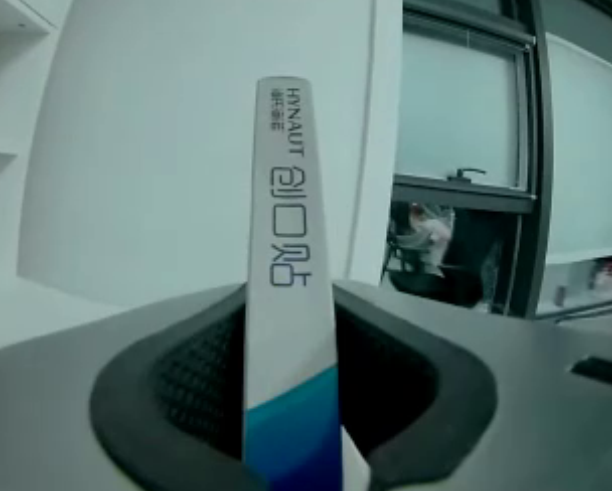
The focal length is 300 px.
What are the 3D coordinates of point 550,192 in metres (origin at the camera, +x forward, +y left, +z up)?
(1.237, -1.142, 0.167)

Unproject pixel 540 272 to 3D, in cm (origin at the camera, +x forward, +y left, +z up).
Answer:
(130.2, -107.7, -19.2)

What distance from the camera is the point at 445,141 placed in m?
1.207

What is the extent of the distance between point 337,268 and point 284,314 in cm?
79.3

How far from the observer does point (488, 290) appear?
1.540 m

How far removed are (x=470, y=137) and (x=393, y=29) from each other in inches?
27.08

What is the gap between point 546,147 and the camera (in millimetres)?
1192

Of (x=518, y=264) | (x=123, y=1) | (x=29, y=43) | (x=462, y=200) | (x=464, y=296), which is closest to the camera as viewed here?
(x=29, y=43)

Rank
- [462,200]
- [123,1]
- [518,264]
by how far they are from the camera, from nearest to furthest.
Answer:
[123,1] < [462,200] < [518,264]

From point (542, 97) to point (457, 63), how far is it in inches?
18.06

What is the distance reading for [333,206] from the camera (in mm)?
837

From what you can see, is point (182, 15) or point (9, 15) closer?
point (9, 15)

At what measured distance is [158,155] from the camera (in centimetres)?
72.1

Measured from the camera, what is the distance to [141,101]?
26.70 inches

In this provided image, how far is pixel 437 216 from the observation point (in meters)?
1.396

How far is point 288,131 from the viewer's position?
0.102 m

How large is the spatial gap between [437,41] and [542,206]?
0.895m

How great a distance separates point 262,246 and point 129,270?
82.8 centimetres

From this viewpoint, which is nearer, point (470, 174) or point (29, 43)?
point (29, 43)

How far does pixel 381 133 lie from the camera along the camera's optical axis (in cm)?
81.5

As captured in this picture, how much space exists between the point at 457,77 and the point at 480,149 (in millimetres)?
344

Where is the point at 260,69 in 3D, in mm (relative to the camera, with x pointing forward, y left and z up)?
(715, 119, 468)

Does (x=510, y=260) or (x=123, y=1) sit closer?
(x=123, y=1)
